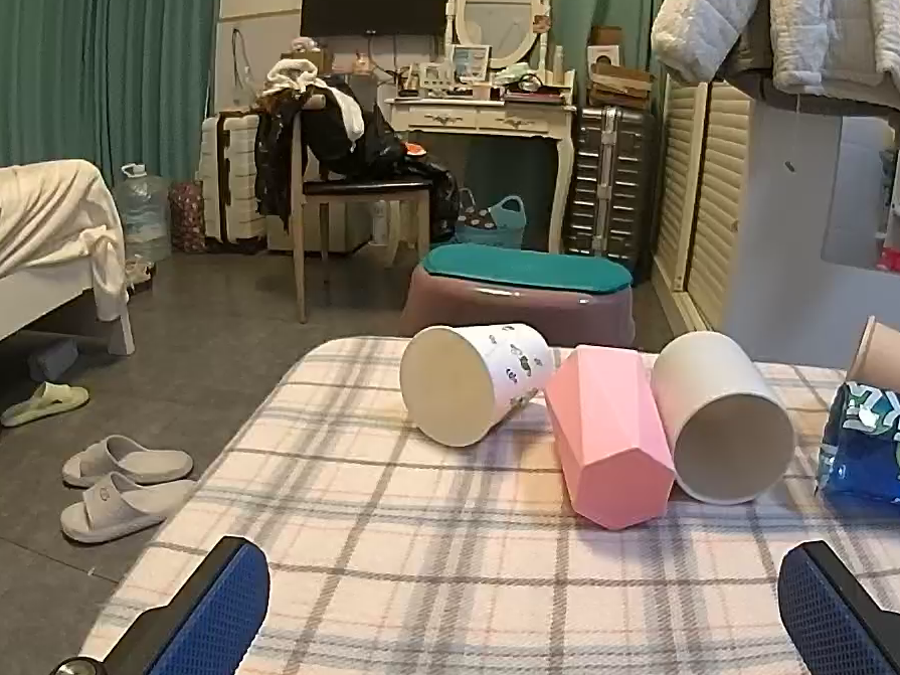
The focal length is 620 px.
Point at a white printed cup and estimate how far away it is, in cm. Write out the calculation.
Position in the image: (474, 380)
Endpoints: (478, 325), (483, 439)
Apparent span = √((483 - 478)² + (439 - 325)²) = 114 px
Actual span ≈ 6.5 cm
Depth = focal length · actual span / apparent span = 620 · 6.5 / 114 = 35.4 cm
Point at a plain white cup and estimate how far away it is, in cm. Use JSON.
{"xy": [720, 418], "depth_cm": 30.7}
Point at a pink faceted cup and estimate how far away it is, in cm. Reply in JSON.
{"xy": [609, 450], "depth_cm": 28.6}
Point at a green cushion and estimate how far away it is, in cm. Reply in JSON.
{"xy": [521, 273], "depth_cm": 87.6}
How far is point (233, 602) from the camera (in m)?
0.093
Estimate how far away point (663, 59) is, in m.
0.919
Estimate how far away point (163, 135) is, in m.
2.793
